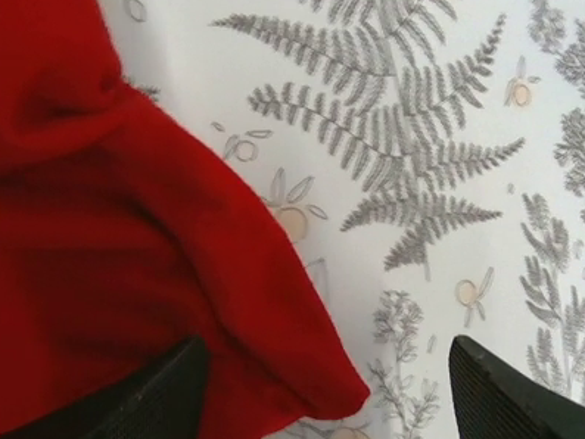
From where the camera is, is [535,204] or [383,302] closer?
[383,302]

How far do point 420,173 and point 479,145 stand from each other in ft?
0.09

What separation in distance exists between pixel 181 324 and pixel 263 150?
5.6cm

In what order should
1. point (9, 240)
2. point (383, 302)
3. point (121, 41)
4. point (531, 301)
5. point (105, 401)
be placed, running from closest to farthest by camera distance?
point (105, 401), point (9, 240), point (121, 41), point (383, 302), point (531, 301)

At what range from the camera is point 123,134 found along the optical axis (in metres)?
0.12

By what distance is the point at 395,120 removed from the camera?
7.24 inches

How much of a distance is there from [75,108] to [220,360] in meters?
0.07

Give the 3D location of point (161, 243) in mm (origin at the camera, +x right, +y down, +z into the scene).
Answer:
(-29, 6, 132)

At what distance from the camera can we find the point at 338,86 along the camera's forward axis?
0.581ft

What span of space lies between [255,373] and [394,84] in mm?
100

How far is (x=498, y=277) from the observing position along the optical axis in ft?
0.64

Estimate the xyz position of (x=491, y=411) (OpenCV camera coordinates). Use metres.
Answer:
(0.038, 0.036, 0.104)

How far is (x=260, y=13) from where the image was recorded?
16.9cm

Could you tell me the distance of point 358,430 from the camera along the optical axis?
172 millimetres

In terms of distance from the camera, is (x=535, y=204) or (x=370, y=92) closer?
(x=370, y=92)

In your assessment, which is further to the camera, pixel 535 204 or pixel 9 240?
pixel 535 204

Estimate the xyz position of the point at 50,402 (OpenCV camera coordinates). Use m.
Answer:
(-0.054, 0.041, 0.130)

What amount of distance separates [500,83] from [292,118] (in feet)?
0.26

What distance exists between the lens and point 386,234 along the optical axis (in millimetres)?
180

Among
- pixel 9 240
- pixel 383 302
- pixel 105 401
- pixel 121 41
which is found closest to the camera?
pixel 105 401

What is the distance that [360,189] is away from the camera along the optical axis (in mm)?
178

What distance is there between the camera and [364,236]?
177 millimetres

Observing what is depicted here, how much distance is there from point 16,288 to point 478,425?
0.334ft
